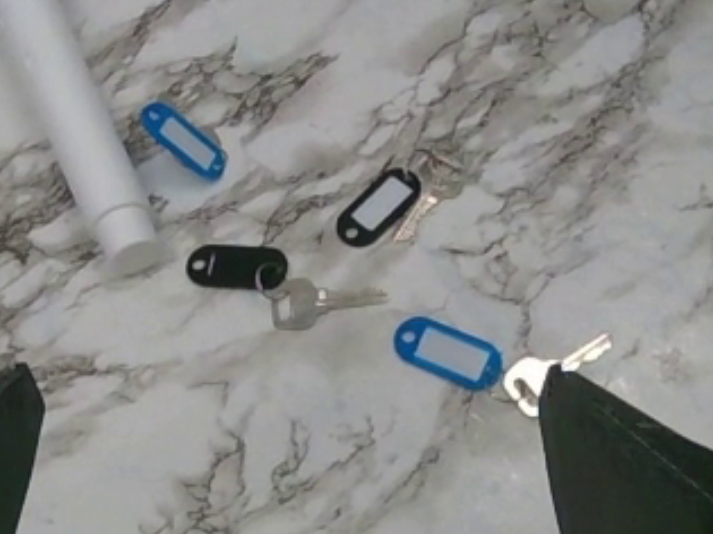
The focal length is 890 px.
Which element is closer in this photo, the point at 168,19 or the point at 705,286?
the point at 705,286

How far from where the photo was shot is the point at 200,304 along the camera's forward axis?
40.7 cm

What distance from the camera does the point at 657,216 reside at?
419 millimetres

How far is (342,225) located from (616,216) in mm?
129

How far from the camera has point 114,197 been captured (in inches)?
15.93

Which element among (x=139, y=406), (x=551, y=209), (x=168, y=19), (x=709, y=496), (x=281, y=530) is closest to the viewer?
(x=709, y=496)

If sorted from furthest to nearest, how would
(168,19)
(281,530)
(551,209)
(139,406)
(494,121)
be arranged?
(168,19), (494,121), (551,209), (139,406), (281,530)

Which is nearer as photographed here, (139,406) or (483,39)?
(139,406)

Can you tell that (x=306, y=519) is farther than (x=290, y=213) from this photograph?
No

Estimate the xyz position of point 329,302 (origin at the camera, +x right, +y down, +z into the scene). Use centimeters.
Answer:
(-1.3, 1.6, 40.4)

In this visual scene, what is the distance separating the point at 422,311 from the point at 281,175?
4.00 inches

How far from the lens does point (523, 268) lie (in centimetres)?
40.9

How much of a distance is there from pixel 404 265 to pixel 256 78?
0.456 feet

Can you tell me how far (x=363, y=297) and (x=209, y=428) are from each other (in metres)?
0.091

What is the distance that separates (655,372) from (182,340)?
207 mm

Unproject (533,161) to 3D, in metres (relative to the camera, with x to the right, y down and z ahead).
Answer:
(0.086, -0.051, 0.438)

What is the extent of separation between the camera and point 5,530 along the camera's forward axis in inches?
5.22

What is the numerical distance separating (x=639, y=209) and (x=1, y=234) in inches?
12.17

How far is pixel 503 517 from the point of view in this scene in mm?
354

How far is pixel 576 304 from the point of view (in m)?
0.399

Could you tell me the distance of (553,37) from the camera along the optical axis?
1.565ft

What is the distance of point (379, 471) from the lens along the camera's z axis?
0.365 metres

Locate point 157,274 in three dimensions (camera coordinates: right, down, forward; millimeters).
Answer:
(-94, 4, 416)
